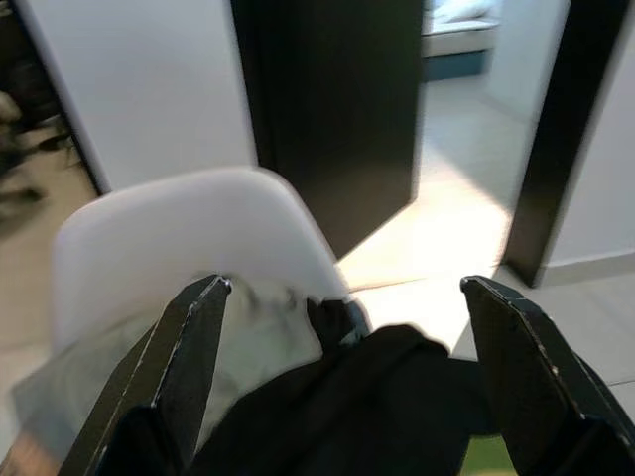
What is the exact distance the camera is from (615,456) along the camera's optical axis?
64 mm

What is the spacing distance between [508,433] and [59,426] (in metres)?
0.270

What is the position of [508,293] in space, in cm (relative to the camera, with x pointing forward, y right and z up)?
(9.5, 4.5, -1.3)

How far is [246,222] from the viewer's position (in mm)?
389

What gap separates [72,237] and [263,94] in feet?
1.921

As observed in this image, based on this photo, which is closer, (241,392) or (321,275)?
(241,392)

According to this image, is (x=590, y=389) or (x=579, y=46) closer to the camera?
(x=590, y=389)

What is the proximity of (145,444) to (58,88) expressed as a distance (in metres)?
0.837

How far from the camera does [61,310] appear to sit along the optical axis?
1.129 ft

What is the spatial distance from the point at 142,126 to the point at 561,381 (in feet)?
2.774

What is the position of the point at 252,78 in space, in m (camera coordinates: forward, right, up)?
(0.807, -0.133, 0.317)

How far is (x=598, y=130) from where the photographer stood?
96.3 cm

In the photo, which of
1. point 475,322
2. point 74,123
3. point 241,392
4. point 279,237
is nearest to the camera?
point 475,322

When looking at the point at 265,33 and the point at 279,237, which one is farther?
the point at 265,33

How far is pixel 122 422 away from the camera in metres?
0.064

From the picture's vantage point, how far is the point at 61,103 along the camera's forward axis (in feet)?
2.394

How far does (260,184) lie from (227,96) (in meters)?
0.472

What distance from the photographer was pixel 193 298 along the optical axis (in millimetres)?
90

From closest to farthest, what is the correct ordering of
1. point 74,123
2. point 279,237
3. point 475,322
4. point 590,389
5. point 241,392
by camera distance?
point 590,389
point 475,322
point 241,392
point 279,237
point 74,123

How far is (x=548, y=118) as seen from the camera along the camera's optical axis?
1060 mm

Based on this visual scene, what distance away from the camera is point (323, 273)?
0.408 meters

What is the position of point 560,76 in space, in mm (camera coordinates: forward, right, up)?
(1006, 613, 404)

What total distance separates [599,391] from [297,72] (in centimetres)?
94.0
